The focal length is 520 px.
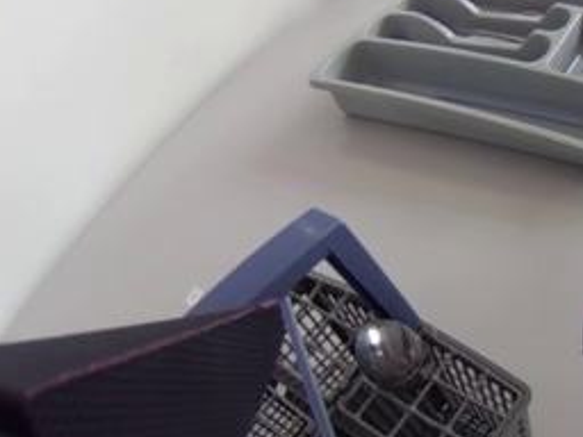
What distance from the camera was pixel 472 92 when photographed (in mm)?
506

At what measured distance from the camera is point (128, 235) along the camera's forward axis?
615mm

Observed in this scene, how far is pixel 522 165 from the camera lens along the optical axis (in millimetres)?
425

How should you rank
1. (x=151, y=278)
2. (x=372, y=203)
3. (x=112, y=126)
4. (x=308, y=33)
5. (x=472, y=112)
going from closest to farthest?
(x=472, y=112) → (x=372, y=203) → (x=151, y=278) → (x=112, y=126) → (x=308, y=33)

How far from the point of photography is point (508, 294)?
350mm

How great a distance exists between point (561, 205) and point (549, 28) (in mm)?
256

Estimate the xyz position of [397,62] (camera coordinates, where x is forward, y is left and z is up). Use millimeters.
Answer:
(555, -115, 176)

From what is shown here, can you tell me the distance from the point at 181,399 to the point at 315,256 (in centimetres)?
10.5

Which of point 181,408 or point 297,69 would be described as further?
point 297,69

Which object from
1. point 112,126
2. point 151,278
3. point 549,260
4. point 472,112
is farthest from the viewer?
point 112,126

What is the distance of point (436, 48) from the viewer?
50.3 centimetres

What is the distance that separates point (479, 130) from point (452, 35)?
177 millimetres

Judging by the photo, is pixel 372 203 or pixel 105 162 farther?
pixel 105 162

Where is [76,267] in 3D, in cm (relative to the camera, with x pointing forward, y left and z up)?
(62.6, 28.2, -6.4)

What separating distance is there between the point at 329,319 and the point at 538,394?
0.155m

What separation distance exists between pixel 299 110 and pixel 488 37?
0.251 metres

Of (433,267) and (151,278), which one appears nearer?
(433,267)

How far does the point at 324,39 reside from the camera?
74.7cm

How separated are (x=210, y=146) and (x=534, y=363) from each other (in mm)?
485

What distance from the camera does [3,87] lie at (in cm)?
56.0

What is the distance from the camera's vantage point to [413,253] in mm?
415

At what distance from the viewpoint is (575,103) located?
1.375ft

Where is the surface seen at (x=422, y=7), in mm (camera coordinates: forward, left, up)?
(616, -161, 275)
